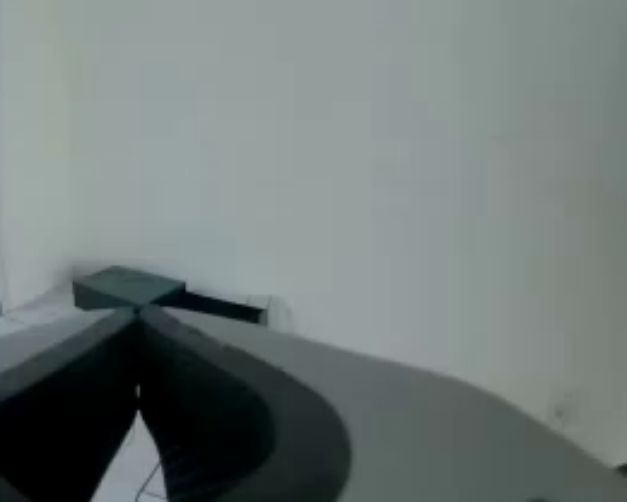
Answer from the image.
(1) Estimate depth: the spot at (239, 249). A rough figure will do. Don't use digits.
Solution: Eight hundred eighty-nine millimetres.
(2) What's the distance to the spot at (73, 22) from the camera position? A rough figure will do. Don't use digits.
Solution: Seven hundred twenty-six millimetres.
(3) Find the distance between the spot at (321, 92) and the spot at (155, 150). A rough figure will do. Don't use digits.
Solution: Four hundred thirty-one millimetres.
(4) So how far is the spot at (353, 158) from the spot at (73, 22)? A rough figure will do. Don't use digits.
Solution: Eight hundred fifty-one millimetres.
(5) How far off is the spot at (353, 158) from whoever took this picture? A rough figure will do. Don't use digits.
Solution: Eight hundred twenty-nine millimetres.
(6) What depth does the camera see the spot at (367, 102) at? A rough figure will do. Don't use digits.
Solution: Seven hundred ninety-seven millimetres.
